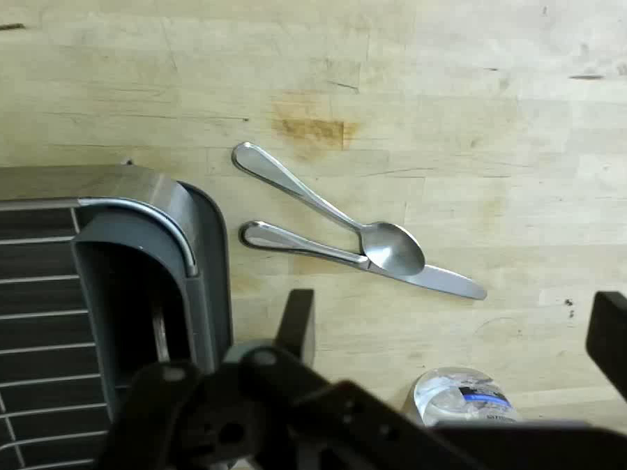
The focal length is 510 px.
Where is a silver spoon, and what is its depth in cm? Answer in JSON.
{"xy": [391, 248], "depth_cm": 47.1}
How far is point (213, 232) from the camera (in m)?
0.385
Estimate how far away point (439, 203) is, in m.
0.463
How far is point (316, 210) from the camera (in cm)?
44.5
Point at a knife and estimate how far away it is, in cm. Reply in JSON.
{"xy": [263, 236], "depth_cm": 44.2}
